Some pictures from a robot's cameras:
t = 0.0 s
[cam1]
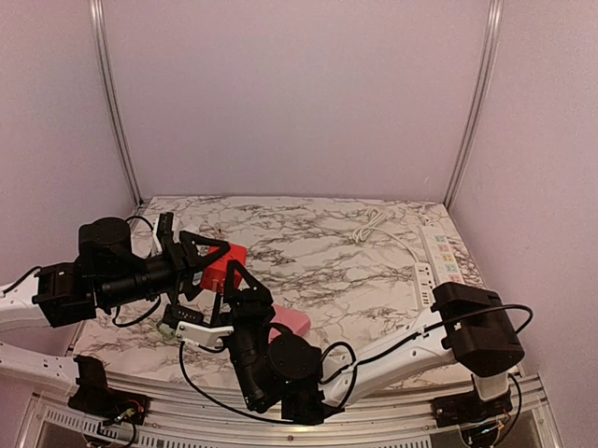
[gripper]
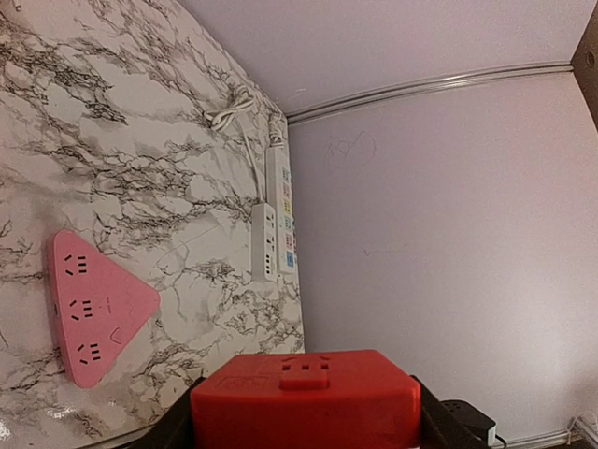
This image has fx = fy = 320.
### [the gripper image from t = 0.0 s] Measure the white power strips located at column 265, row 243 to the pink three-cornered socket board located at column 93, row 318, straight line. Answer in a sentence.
The white power strips located at column 265, row 243 and the pink three-cornered socket board located at column 93, row 318 sit about 39.8cm from each other.

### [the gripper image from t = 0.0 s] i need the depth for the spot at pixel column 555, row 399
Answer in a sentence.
The distance between the lens and the spot at pixel column 555, row 399 is 56.3cm.

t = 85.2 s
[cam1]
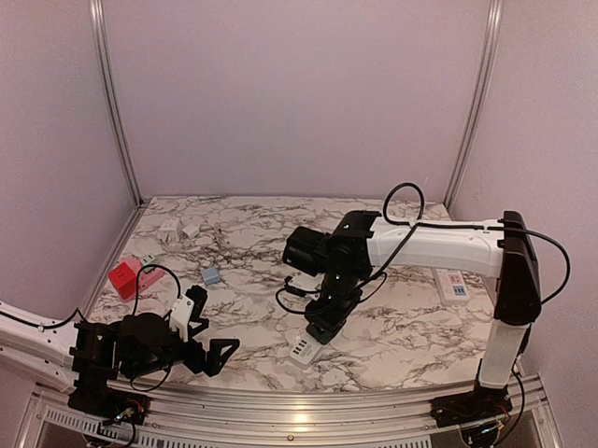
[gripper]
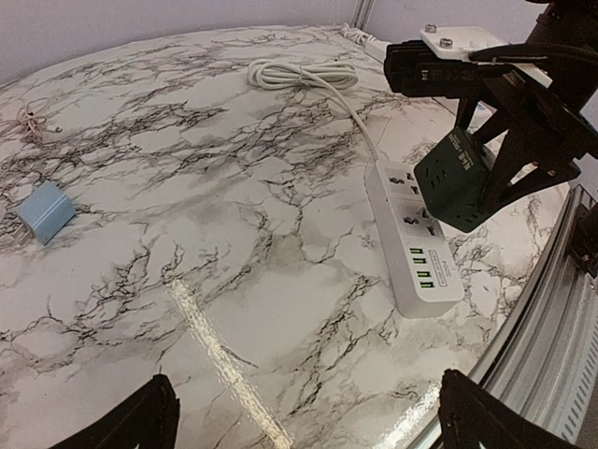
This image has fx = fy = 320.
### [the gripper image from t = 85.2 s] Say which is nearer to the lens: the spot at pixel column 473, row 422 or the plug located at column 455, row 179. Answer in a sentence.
When the spot at pixel column 473, row 422 and the plug located at column 455, row 179 are compared by distance to the camera, the closer is the spot at pixel column 473, row 422.

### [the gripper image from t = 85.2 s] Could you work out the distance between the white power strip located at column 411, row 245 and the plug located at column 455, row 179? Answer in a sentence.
distance from the white power strip located at column 411, row 245 to the plug located at column 455, row 179 is roughly 6.7cm

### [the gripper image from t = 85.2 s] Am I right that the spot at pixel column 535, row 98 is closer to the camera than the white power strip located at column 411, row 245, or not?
Yes

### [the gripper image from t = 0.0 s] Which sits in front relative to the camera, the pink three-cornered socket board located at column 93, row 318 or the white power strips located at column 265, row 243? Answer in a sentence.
Between the pink three-cornered socket board located at column 93, row 318 and the white power strips located at column 265, row 243, the one more in the foreground is the pink three-cornered socket board.

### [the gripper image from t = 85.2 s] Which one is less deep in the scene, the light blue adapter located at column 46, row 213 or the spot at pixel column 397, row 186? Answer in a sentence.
Looking at the light blue adapter located at column 46, row 213 and the spot at pixel column 397, row 186, the camera sits closer to the light blue adapter located at column 46, row 213.

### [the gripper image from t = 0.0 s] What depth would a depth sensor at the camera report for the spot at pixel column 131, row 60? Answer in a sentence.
The camera is separated from the spot at pixel column 131, row 60 by 36.4cm.

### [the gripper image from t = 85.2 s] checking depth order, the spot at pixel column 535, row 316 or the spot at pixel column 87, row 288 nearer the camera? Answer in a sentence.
Out of the spot at pixel column 535, row 316 and the spot at pixel column 87, row 288, closest to the camera is the spot at pixel column 87, row 288.

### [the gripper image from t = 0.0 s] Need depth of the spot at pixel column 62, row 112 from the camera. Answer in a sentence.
The spot at pixel column 62, row 112 has a depth from the camera of 26.3cm.

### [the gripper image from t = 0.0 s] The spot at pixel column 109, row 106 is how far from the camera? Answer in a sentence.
The estimated depth of the spot at pixel column 109, row 106 from the camera is 32.9cm.

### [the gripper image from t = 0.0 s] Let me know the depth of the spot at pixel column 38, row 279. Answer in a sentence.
In camera coordinates, the spot at pixel column 38, row 279 has a depth of 22.3cm.

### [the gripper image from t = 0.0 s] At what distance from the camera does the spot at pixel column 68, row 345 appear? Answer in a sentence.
The camera sees the spot at pixel column 68, row 345 at a depth of 21.7cm.

